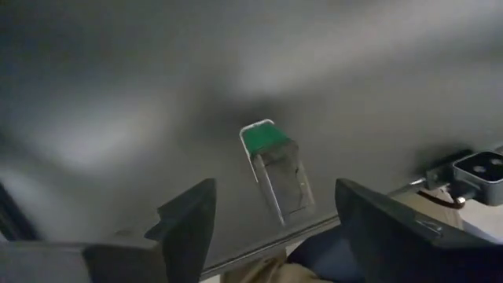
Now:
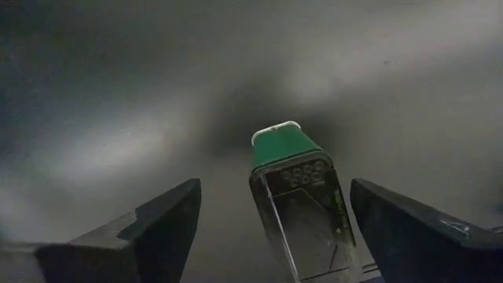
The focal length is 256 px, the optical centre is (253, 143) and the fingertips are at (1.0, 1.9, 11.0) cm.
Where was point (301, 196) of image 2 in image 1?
[281, 165]
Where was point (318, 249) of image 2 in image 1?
[291, 196]
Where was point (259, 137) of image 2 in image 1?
[246, 132]
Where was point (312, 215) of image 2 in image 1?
[287, 175]
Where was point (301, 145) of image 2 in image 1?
[278, 136]
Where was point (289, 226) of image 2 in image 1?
[275, 183]
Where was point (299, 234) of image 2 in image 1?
[280, 187]
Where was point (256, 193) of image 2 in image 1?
[255, 165]
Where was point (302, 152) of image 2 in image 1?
[280, 140]
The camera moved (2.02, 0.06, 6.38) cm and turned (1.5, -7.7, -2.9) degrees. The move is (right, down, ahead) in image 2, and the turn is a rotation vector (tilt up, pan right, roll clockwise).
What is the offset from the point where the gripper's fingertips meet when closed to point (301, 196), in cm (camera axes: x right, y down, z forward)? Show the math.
Match in image 1: (281, 165)
Lens distortion: small
Without the rotation = (281, 165) rotated by (-1.5, 7.7, 2.9) degrees = (315, 175)
Disparity in y = 175 - 196 = -21 px
Pixels from centre = 175 - 143 = 32 px
Depth = (focal length × move down - pixels from centre × move ahead) / disparity = (256 × 0.06 - 32 × 6.38) / (-21) = (15.36 - 204.16) / (-21) = -188.8 / (-21) = 9.0 cm
Right of the camera = (x - centre x) × depth / focal length = (301 - 253) × 9.0 / 256 = 1.7 cm
Down from the camera = (y - centre y) × depth / focal length = (196 - 143) × 9.0 / 256 = 1.9 cm
Offset = (right, down, depth) - fingertips = (1.7, 1.9, 9.0) - (1.0, 1.9, 11.0) = (0.7, 0.0, -2.0) cm
Would closing now pinch that exact spot? yes
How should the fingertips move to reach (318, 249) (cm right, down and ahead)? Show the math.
Match in image 1: (291, 196)
Lens distortion: small
Without the rotation = (291, 196) rotated by (-1.5, 7.7, 2.9) degrees = (324, 208)
Disparity in y = 208 - 249 = -41 px
Pixels from centre = 208 - 143 = 65 px
Depth = (focal length × move down - pixels from centre × move ahead) / disparity = (256 × 0.06 - 65 × 6.38) / (-41) = (15.36 - 414.7) / (-41) = -399.34 / (-41) = 9.7 cm
Right of the camera = (x - centre x) × depth / focal length = (318 - 253) × 9.7 / 256 = 2.5 cm
Down from the camera = (y - centre y) × depth / focal length = (249 - 143) × 9.7 / 256 = 4.0 cm
Offset = (right, down, depth) - fingertips = (2.5, 4.0, 9.7) - (1.0, 1.9, 11.0) = (1.5, 2.1, -1.3) cm
Would closing now pinch that exact spot? maybe
